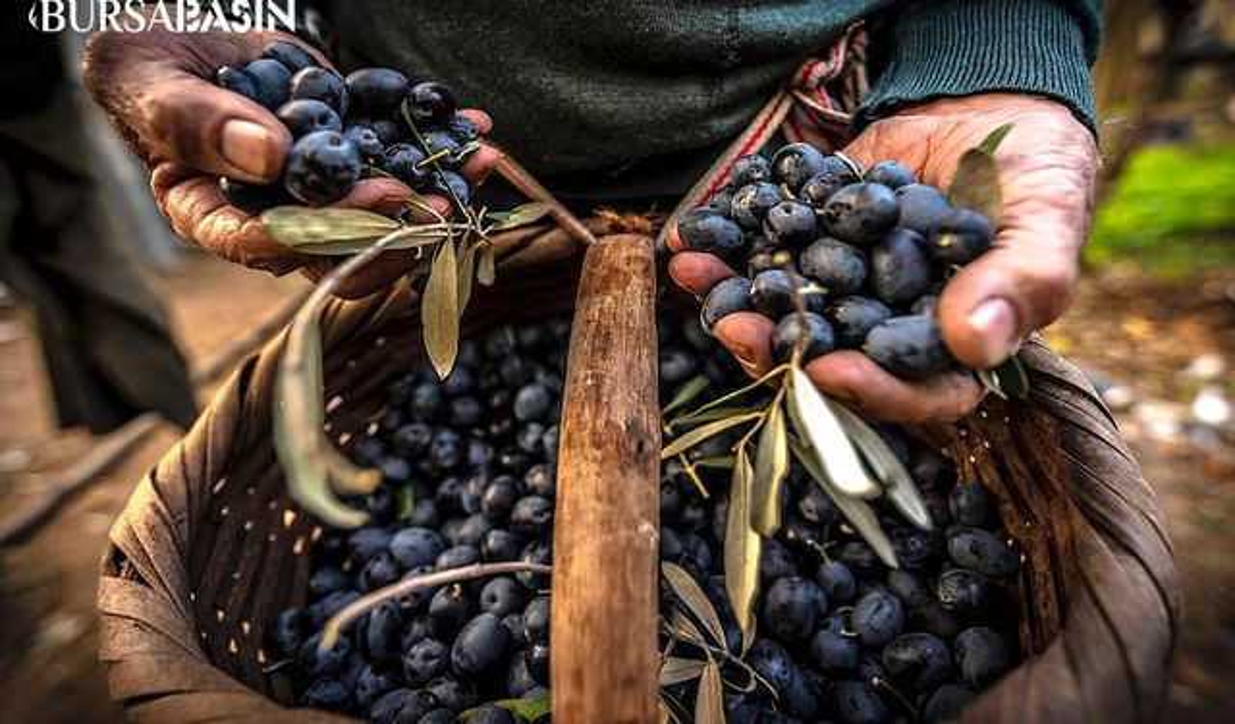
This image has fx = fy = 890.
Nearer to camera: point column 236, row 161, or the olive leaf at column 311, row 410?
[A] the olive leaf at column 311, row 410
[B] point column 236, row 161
[A]
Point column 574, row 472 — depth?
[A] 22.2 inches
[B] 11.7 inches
[B]
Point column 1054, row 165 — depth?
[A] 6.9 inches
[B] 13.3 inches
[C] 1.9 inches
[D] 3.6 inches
[B]
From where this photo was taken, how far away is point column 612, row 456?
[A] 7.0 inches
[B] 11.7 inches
[B]
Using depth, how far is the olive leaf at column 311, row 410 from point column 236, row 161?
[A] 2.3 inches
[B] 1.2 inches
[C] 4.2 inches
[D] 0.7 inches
[C]
